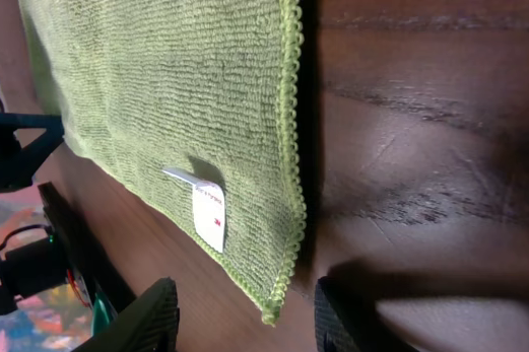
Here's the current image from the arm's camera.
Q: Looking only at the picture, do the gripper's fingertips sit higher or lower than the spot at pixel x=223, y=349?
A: higher
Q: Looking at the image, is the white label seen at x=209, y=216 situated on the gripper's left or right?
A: left
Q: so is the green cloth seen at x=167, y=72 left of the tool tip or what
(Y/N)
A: Y
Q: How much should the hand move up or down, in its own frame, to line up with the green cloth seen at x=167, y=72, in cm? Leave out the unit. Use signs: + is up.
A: 5.7
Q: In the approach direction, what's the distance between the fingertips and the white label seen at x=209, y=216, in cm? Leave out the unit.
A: 3.3
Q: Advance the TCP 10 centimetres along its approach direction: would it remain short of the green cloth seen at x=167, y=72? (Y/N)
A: N
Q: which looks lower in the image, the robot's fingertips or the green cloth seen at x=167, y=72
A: the robot's fingertips
